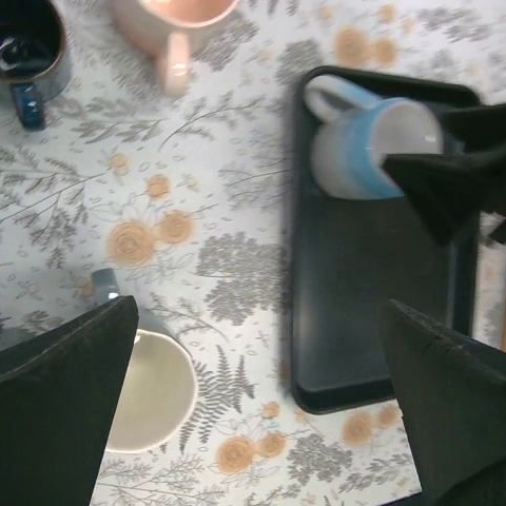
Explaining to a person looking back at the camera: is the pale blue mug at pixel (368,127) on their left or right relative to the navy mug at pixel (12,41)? Left.
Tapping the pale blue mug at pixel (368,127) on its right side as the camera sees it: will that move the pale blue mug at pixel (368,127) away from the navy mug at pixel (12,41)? No.
